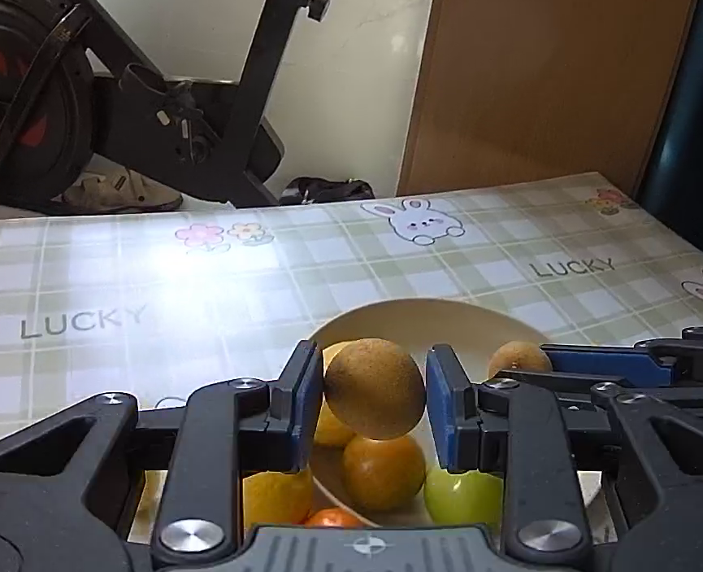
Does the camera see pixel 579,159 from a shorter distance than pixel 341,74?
Yes

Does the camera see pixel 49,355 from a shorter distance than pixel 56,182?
Yes

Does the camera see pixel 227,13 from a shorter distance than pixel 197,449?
No

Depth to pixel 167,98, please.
874 millimetres

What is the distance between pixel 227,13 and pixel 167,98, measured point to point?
498 millimetres

